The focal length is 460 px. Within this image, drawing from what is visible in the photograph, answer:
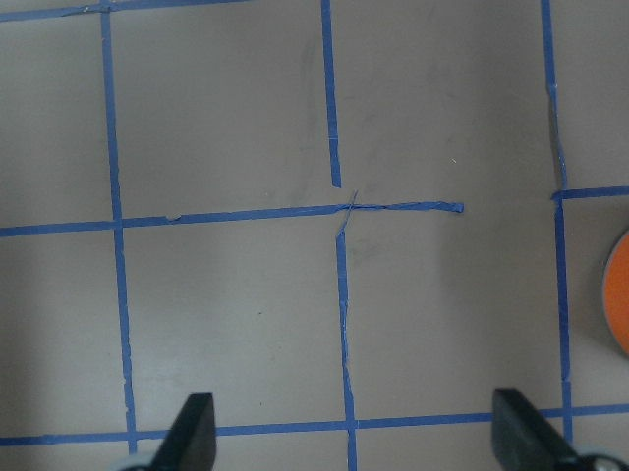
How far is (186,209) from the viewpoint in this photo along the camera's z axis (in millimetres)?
502

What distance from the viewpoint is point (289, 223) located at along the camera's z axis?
1.638 ft

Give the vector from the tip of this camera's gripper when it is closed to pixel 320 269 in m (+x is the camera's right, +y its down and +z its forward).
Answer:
(-0.007, -0.022, 0.339)

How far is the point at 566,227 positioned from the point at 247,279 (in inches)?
13.82

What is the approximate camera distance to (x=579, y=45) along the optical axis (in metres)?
0.487

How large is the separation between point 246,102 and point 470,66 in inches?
9.65

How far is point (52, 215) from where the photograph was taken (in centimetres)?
50.6

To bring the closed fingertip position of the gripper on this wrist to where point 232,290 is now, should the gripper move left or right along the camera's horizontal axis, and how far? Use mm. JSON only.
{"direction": "left", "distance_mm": 104}

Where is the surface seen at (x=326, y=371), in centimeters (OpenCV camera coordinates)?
(1.2, 14.8, 50.2)

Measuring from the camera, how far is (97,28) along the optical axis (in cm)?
50.0

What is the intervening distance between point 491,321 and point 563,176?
0.175m

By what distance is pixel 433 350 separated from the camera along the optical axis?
1.636 feet

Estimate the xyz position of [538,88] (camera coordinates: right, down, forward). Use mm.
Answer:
(239, -160, 490)

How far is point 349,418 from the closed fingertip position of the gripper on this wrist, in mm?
371

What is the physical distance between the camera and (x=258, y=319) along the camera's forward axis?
0.503 m

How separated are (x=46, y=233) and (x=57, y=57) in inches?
7.68

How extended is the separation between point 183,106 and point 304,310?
0.260 m

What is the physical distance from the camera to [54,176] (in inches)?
19.88

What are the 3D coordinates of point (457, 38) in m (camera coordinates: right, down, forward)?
(0.152, -0.214, 0.490)

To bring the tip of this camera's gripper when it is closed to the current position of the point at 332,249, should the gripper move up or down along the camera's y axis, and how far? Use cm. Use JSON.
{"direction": "up", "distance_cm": 4.4}

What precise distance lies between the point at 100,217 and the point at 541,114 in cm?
49.3

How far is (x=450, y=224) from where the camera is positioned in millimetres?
495
